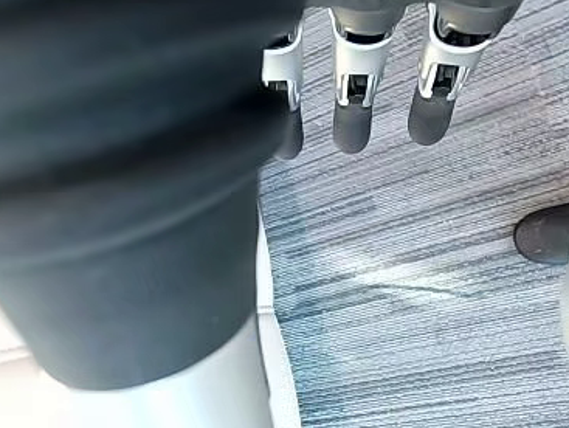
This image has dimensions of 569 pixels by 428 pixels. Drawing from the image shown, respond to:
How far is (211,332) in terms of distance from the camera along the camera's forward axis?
0.263 feet

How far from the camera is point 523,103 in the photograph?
1.652ft

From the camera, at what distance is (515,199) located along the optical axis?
511 mm

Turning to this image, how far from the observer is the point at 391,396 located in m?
0.595

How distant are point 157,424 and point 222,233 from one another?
35mm

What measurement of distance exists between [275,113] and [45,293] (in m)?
0.041

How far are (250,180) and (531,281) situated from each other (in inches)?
20.63

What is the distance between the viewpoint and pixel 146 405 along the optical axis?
3.15 inches

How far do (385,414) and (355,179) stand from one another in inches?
11.82

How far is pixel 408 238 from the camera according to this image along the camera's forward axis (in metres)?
0.573

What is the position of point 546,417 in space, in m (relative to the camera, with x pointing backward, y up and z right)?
(-0.510, -0.224, 0.288)

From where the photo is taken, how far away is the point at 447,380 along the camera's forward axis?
1.830 ft

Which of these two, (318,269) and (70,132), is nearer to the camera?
(70,132)

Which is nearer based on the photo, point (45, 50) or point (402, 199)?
point (45, 50)

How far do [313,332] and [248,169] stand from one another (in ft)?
1.944

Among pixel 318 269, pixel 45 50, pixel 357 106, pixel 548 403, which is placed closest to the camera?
pixel 45 50

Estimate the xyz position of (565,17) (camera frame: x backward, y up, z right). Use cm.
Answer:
(-48.1, 21.4, 30.6)

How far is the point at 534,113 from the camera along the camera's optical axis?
0.498m

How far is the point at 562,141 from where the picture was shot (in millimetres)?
486

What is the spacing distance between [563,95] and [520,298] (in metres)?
0.229

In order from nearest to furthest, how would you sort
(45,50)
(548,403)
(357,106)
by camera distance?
(45,50), (357,106), (548,403)

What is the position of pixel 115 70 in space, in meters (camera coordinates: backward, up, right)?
(-0.052, 0.016, -0.018)

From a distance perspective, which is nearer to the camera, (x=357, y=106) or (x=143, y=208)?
(x=143, y=208)
